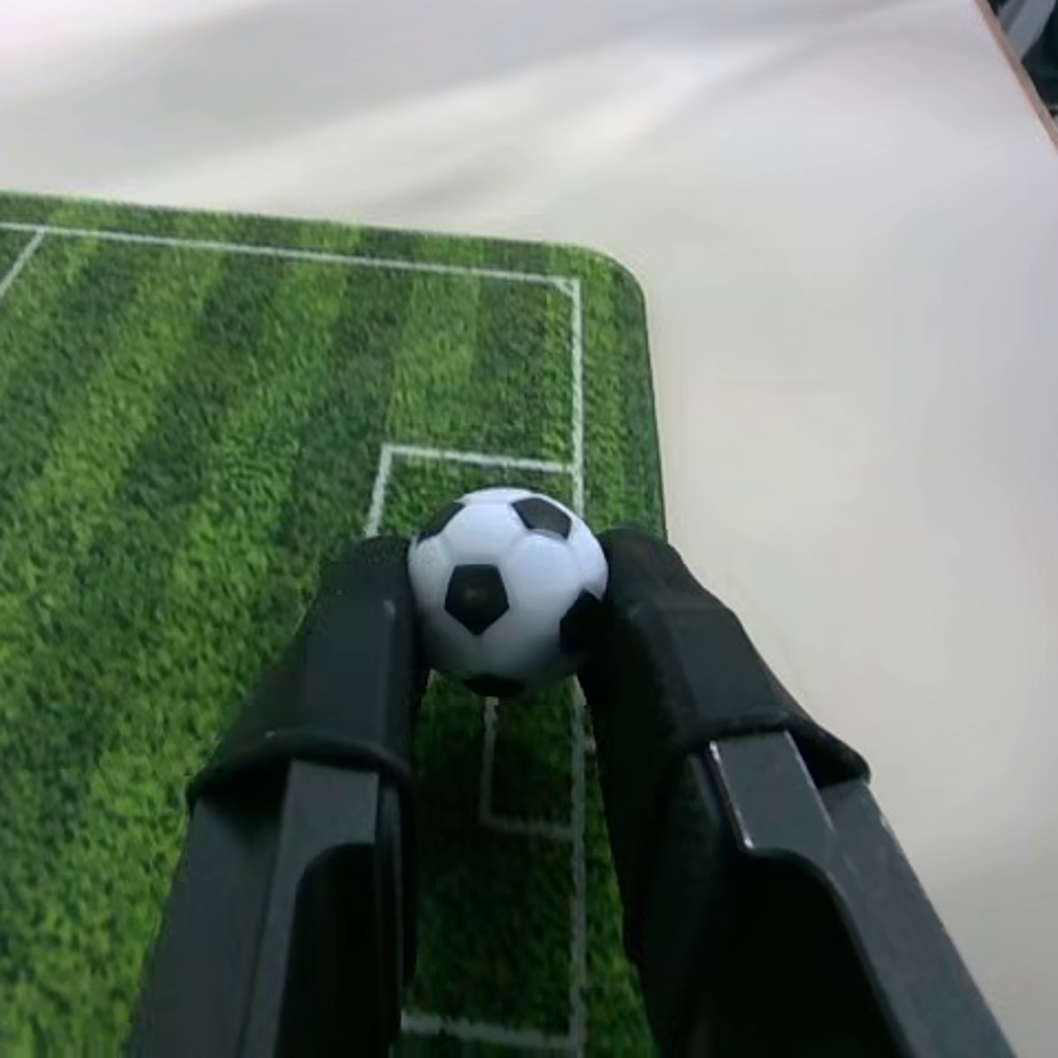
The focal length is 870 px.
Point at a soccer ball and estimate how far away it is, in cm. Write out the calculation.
Pixel: (508, 567)
Edge pixels: (491, 490), (532, 689)
Size in pixels = √((532 - 491)² + (689 - 490)²) = 203 px
Physical size ≈ 2.1 cm
Depth = focal length · physical size / size in pixels = 870 · 2.1 / 203 = 9.0 cm
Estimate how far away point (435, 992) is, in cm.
8.6
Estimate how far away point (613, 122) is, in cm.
20.9
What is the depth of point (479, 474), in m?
0.131
